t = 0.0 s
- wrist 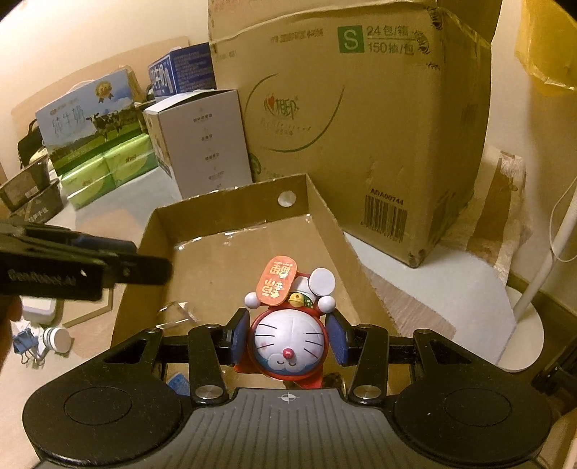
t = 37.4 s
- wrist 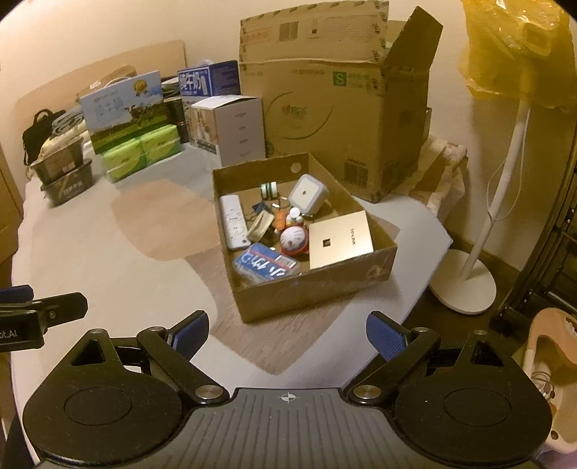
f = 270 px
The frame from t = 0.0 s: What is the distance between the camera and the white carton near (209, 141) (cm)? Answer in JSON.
{"answer_cm": 38.3}
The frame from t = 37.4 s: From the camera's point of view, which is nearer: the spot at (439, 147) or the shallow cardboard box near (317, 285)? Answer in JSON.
{"answer": "shallow cardboard box near (317, 285)"}
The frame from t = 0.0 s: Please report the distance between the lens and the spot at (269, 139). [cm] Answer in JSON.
{"answer_cm": 37.3}
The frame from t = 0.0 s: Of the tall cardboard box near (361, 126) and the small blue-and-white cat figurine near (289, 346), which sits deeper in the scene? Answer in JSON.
{"answer": "tall cardboard box"}
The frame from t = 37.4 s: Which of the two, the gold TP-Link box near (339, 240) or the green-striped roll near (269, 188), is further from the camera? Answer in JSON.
{"answer": "green-striped roll"}
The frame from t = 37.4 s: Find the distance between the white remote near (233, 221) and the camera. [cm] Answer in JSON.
{"answer_cm": 46.3}
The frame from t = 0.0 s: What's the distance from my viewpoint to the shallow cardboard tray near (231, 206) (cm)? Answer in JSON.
{"answer_cm": 35.3}
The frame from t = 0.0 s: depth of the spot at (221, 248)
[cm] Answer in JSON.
{"answer_cm": 35.0}
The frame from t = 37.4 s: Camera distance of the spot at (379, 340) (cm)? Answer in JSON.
{"answer_cm": 11.1}
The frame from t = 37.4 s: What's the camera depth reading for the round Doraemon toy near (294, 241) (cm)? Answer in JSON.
{"answer_cm": 38.5}
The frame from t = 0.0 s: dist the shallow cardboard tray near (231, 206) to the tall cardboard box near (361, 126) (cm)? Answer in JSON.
{"answer_cm": 19.6}
